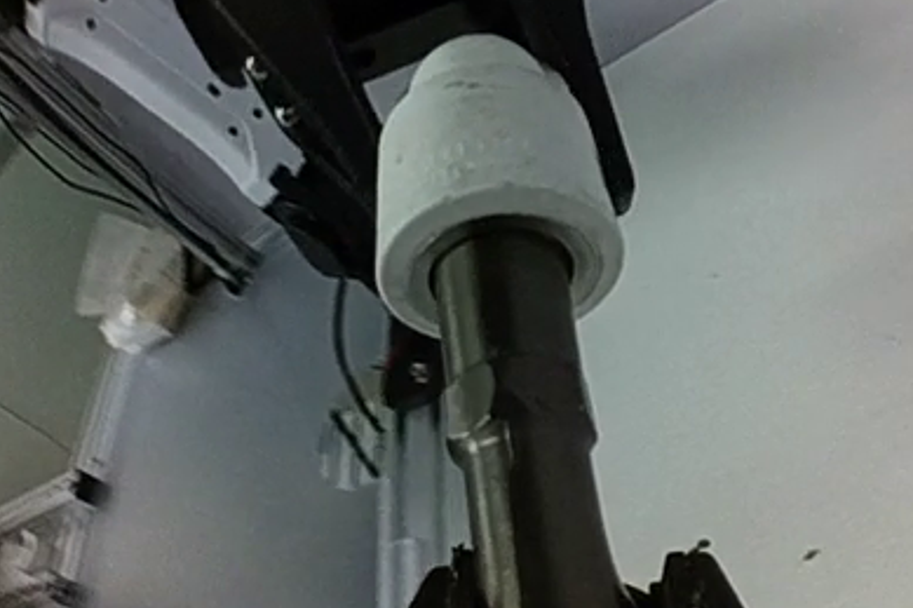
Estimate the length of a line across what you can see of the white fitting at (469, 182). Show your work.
Real span: about 3.4 cm
Endpoints: (377, 195), (596, 166)
Span in the image = sqrt((596 - 377)^2 + (195 - 166)^2) = 221 px
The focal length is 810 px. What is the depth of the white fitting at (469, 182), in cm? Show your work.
Distance = focal length * real span / span in the image = 810 * 3.4 / 221 = 12.5 cm
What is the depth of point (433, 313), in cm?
12.2
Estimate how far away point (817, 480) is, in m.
0.340
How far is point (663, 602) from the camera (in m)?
0.082
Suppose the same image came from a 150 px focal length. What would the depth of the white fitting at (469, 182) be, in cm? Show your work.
Distance = focal length * real span / span in the image = 150 * 3.4 / 221 = 2.3 cm
